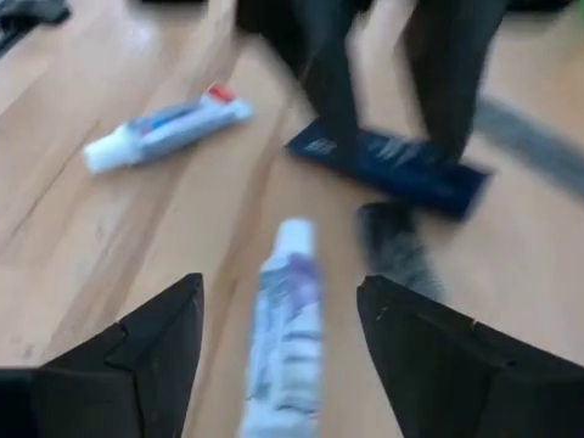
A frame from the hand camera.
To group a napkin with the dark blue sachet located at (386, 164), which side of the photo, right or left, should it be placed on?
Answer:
right
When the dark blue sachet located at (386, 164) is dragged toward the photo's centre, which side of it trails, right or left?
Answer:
right
